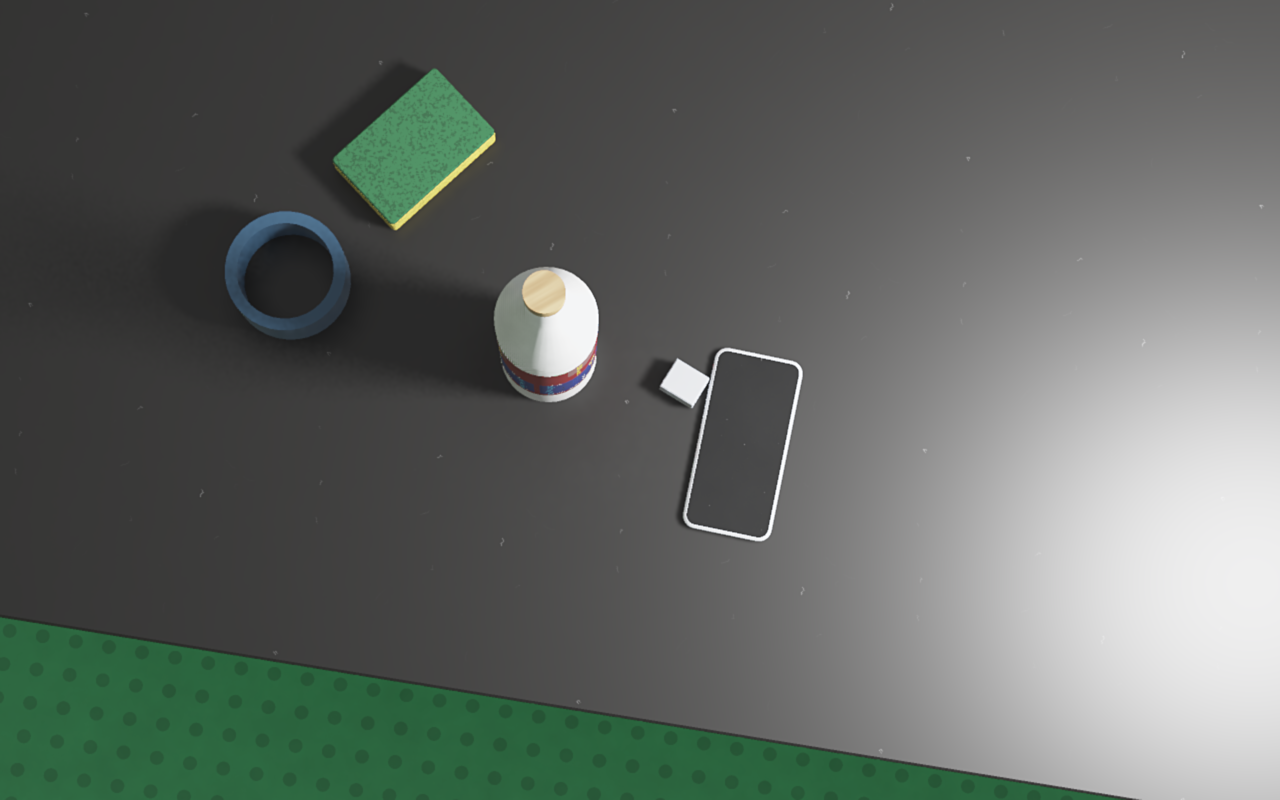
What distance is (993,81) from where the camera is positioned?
215.5cm

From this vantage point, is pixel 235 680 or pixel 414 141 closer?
pixel 414 141

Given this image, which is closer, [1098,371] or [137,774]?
[1098,371]

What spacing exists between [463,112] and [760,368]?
313 millimetres

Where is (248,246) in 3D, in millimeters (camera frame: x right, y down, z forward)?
(-309, -121, 2089)

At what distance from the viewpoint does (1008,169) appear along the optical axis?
214.6 cm

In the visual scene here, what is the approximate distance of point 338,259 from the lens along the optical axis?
2074 millimetres

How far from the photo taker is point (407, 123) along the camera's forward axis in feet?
6.92

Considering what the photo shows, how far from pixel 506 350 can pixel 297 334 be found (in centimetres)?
24.0

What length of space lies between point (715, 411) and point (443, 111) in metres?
0.32

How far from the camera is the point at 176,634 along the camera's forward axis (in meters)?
2.08

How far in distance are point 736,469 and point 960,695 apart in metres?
0.25

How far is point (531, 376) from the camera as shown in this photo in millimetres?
1976

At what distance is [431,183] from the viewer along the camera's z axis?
6.901ft

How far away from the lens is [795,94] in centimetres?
214.9

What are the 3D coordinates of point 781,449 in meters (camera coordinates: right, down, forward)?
(0.113, 0.039, 2.104)
